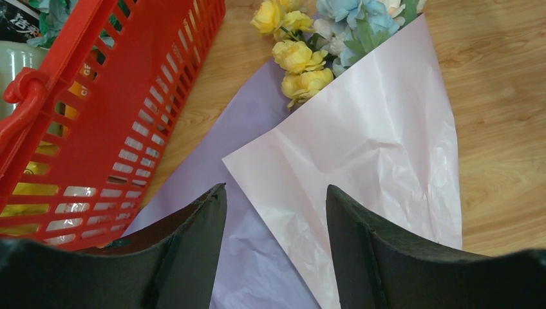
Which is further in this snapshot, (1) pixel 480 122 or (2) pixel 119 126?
(1) pixel 480 122

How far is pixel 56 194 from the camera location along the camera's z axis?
0.221 m

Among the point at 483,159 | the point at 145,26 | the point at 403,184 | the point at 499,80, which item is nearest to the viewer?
the point at 145,26

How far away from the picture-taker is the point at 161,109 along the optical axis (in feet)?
1.130

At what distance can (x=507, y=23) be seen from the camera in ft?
1.402

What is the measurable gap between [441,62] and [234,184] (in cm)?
35.9

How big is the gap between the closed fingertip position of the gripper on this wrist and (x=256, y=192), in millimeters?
220

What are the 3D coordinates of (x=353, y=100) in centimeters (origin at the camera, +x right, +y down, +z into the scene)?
(9.0, -6.7, 32.9)

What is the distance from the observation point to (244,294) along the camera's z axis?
0.328m

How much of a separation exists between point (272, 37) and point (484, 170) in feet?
1.190

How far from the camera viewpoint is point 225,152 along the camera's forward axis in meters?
0.398

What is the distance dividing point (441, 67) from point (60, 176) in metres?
0.486

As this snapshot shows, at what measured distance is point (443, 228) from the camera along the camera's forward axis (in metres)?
0.333

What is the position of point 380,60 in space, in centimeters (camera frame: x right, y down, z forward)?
(11.9, -11.2, 32.1)

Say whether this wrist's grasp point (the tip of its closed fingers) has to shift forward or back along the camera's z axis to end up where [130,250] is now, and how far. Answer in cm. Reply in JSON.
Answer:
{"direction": "back", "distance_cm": 8.6}

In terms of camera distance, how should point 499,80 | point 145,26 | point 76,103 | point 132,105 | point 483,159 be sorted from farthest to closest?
point 499,80 → point 483,159 → point 132,105 → point 145,26 → point 76,103

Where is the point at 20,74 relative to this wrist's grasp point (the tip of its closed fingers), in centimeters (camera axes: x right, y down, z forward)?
(-14.8, -6.5, 1.0)

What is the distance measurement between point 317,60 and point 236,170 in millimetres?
175

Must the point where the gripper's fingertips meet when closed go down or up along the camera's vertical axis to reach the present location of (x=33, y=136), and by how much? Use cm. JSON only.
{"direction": "up", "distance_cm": 3.0}

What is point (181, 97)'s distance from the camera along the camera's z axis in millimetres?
396

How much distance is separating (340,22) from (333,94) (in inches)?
3.81

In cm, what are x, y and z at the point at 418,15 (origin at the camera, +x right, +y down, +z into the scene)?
(20.8, -21.1, 40.9)

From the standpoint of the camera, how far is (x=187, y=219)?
0.093m

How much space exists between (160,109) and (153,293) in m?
0.316

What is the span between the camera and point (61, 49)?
0.579 feet

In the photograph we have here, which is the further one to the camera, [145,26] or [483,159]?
[483,159]

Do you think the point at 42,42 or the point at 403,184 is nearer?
the point at 42,42
